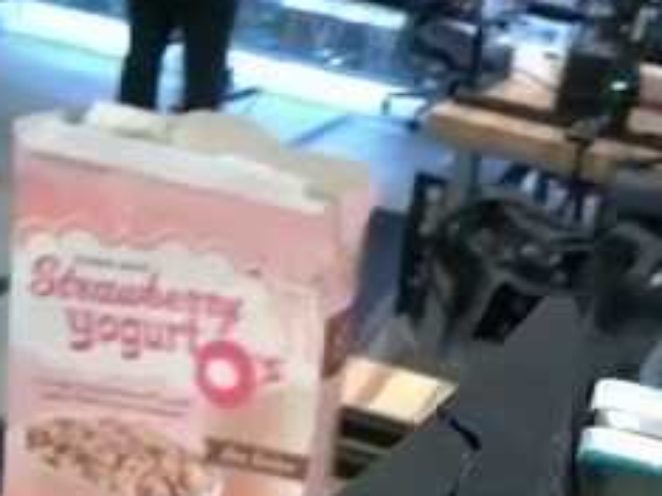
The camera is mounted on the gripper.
the spot at <578, 60> camera range: 2.30 meters
the spot at <525, 77> camera range: 2.59 meters
the spot at <305, 207> camera range: 0.51 meters
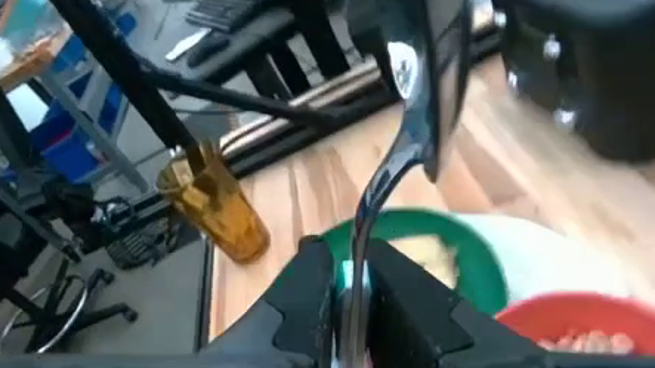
the spot at <62, 212> camera range: 0.81 meters
the spot at <74, 290> camera range: 2.38 meters
the spot at <187, 74> camera range: 1.19 meters
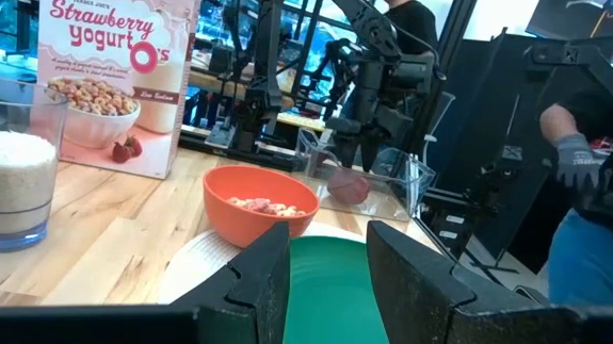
the spot at <552, 214> camera range: 3.00 meters
the spot at <419, 274> camera range: 0.07 meters
the spot at <560, 25> camera range: 3.73 meters
